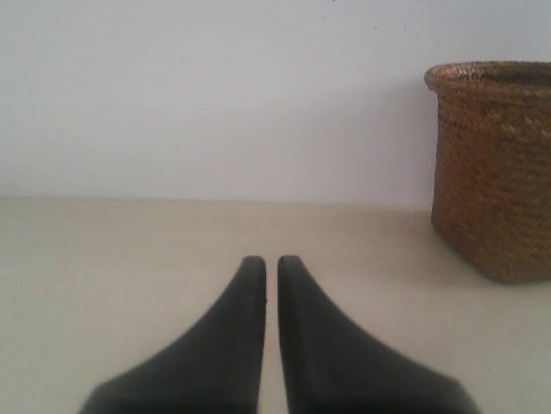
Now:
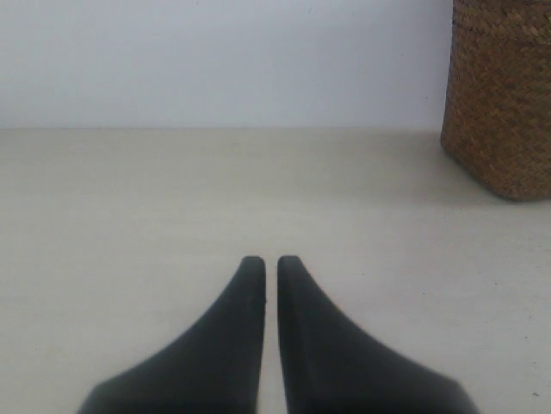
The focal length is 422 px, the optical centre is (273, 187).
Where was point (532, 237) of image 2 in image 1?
[524, 321]
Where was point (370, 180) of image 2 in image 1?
[366, 259]
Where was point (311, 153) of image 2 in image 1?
[307, 230]
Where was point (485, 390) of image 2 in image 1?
out of view
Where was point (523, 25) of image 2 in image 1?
[502, 124]
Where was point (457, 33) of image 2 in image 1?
[442, 125]
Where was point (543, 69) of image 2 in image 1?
[523, 162]
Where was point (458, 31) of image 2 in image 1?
[443, 124]
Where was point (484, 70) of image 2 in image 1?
[468, 160]
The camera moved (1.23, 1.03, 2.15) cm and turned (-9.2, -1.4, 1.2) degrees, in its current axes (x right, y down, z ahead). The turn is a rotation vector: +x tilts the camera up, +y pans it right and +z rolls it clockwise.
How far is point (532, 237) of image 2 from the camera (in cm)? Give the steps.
Match in image 1: (524, 321)
Lens distortion: small
Without the rotation = (524, 321) rotated by (9.2, 1.4, -1.2) degrees = (531, 246)
Disparity in y = 246 - 237 = 9 px, too small to triangulate
Depth by eye ≈ 43.6 cm
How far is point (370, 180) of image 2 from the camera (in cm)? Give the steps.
Match in image 1: (366, 259)
Lens distortion: small
Without the rotation = (366, 259) rotated by (9.2, 1.4, -1.2) degrees = (376, 189)
Disparity in y = 189 - 180 = 9 px, too small to triangulate
Depth by eye ≈ 54.0 cm
